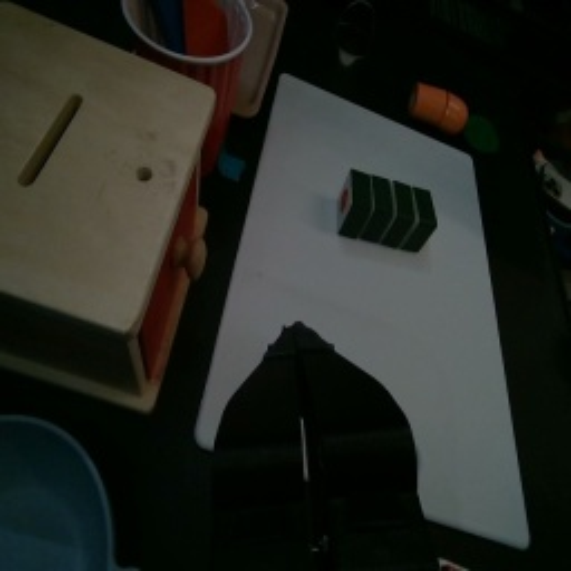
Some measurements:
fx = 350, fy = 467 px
Need depth of the dark green sushi roll located at [384, 206] from the camera. (in inches)
12.9in
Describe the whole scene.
A dark gripper reaches over a white board that holds a dark green, segmented block resembling a toy sushi roll. To the left are a wooden box with a slot in its top, a container holding red and blue items, and part of a blue bowl-like object. An orange object lies near the board's upper right edge, and the dark surface is dimly lit.
Tell me the distance from the camera to the wooden box located at [79, 201]. (in inches)
6.7in
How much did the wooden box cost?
Can't tell from the photo.
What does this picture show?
It shows a dimly lit tabletop with a dark gripper over a white board, a green segmented block on the board, and a wooden box and other colorful items around it.
